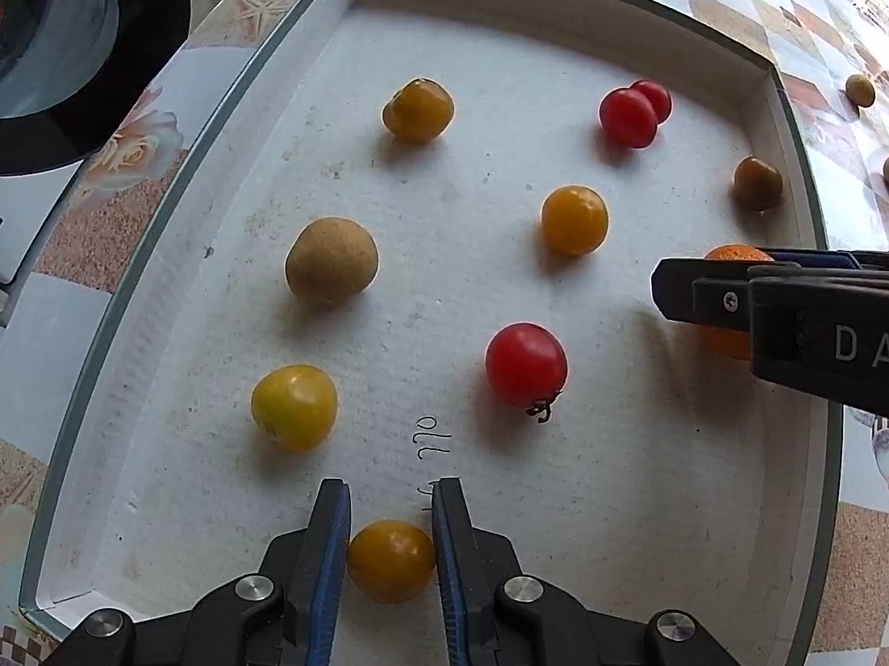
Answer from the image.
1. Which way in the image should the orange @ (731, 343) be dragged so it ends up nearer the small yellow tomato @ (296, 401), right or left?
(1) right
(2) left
2
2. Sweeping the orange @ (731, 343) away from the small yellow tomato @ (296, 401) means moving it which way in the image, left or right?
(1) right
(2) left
1
